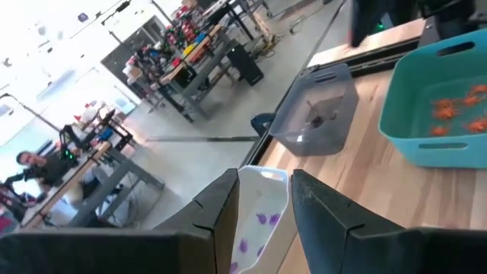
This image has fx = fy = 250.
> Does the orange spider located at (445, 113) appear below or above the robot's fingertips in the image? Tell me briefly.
The orange spider located at (445, 113) appears above the robot's fingertips in the image.
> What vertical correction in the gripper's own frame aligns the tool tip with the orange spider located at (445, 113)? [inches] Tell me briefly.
Go 1.5 inches down.
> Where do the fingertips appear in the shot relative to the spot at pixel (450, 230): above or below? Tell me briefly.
The fingertips appear above the spot at pixel (450, 230) in the shot.
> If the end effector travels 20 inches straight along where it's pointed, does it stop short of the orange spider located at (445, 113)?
nope
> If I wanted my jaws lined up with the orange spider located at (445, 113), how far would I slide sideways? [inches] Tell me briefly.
Close to 11.9 inches right.
